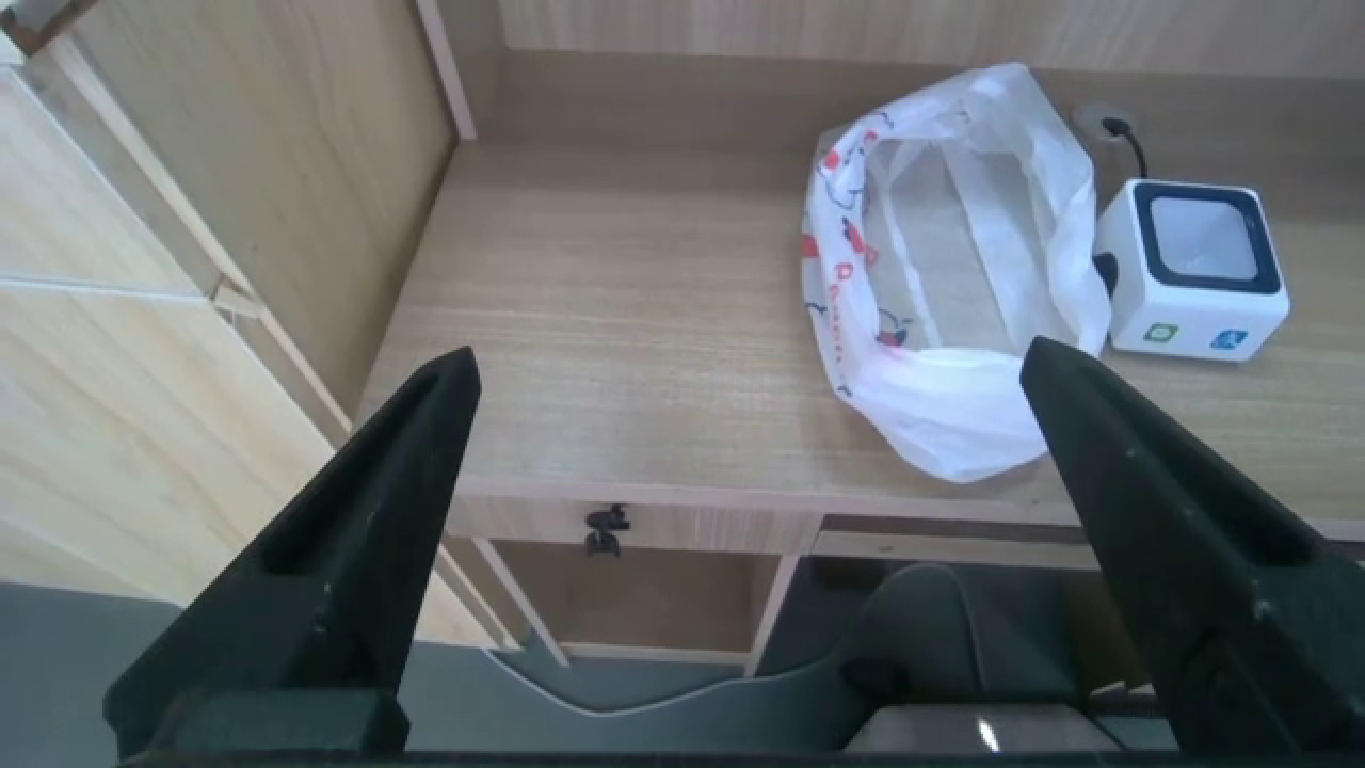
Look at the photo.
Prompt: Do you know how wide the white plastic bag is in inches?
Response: around 7.7 inches

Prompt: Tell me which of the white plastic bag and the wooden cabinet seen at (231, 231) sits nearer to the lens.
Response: the wooden cabinet

